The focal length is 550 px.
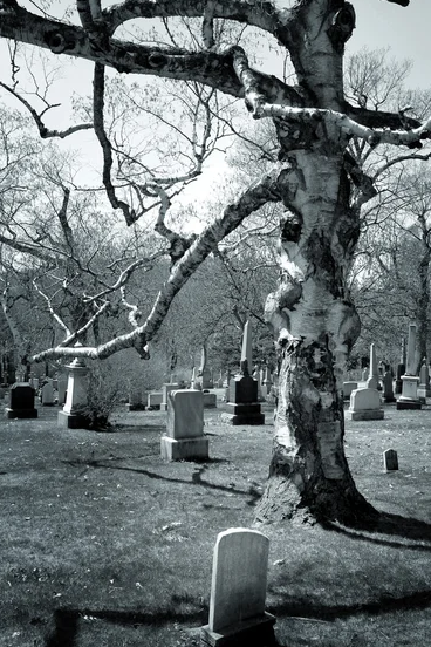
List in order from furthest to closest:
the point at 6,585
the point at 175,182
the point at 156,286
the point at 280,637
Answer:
the point at 156,286
the point at 175,182
the point at 6,585
the point at 280,637

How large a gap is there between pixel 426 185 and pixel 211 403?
15.1 m

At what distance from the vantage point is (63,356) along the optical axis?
25.2ft

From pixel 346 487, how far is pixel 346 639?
8.00 feet

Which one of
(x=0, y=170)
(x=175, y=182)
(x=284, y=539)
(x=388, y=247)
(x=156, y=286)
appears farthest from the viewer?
(x=156, y=286)

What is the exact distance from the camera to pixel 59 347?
7.75 meters

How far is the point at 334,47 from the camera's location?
21.7 feet

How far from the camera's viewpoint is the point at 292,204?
21.0 ft

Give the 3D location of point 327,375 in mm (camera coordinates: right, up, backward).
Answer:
(1241, -578, -6165)

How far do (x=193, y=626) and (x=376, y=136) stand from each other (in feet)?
14.0

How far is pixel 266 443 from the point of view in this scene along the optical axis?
40.7 ft

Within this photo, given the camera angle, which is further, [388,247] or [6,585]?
[388,247]

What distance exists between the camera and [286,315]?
20.8 ft

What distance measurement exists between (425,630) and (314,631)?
823mm

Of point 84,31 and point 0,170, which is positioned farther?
point 0,170

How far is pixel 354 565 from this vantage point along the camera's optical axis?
206 inches

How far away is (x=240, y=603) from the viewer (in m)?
3.82

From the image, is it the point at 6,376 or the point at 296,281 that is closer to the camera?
the point at 296,281

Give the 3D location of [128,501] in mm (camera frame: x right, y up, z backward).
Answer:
(-1172, -2383, -7451)

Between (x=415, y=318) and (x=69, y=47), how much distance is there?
2660cm

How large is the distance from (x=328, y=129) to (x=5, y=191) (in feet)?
61.2

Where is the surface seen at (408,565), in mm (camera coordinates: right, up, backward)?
(1814, -2277, -5259)

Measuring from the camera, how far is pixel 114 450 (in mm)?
11147
